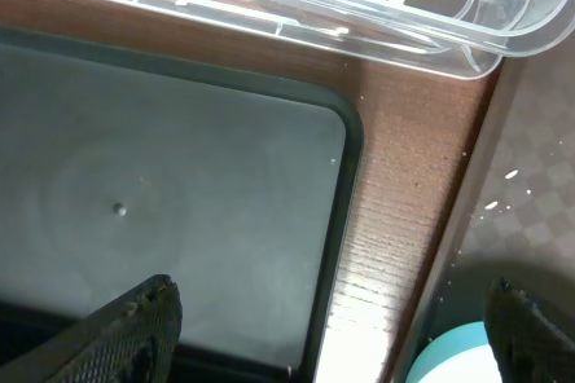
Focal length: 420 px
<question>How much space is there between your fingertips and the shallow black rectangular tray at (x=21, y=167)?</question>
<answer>roughly 248mm</answer>
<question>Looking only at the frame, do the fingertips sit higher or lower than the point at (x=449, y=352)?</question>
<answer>higher</answer>
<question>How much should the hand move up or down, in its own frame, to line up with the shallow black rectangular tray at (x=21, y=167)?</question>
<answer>49mm down</answer>
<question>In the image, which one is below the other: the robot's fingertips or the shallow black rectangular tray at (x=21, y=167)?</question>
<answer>the robot's fingertips</answer>
